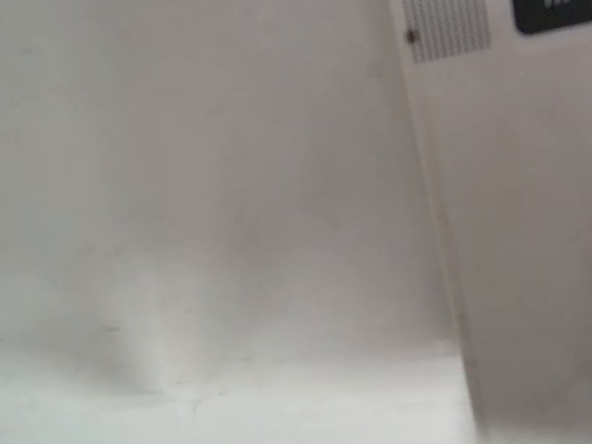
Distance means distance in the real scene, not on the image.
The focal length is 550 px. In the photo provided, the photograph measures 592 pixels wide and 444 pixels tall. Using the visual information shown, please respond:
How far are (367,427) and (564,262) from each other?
0.048 m

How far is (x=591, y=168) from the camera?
0.229ft

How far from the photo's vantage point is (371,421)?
105 mm

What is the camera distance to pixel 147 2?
82 mm

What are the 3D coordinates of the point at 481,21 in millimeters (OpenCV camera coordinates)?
(24, -24, 66)

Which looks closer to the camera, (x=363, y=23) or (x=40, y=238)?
(x=363, y=23)

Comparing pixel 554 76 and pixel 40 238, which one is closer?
pixel 554 76

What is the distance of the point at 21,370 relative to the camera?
4.78 inches

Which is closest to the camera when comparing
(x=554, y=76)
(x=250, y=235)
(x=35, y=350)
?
(x=554, y=76)

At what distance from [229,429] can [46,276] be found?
1.66 inches

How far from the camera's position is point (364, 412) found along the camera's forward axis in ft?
0.342

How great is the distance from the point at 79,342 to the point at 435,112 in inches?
3.08

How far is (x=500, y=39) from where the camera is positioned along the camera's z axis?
66mm

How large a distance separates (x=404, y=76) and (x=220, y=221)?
3.8 centimetres

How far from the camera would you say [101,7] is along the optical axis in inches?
3.34

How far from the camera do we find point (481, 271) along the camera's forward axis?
8.2 centimetres

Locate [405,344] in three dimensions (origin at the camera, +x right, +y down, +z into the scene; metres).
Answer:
(0.019, 0.019, 0.095)

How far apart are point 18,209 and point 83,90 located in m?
0.025

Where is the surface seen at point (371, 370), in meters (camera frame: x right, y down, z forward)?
(0.014, 0.024, 0.100)

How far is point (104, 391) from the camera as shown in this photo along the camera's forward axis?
0.389 ft

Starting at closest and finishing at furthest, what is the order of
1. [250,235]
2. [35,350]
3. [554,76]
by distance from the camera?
1. [554,76]
2. [250,235]
3. [35,350]

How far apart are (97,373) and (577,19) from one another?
102mm

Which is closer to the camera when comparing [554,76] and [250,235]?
[554,76]
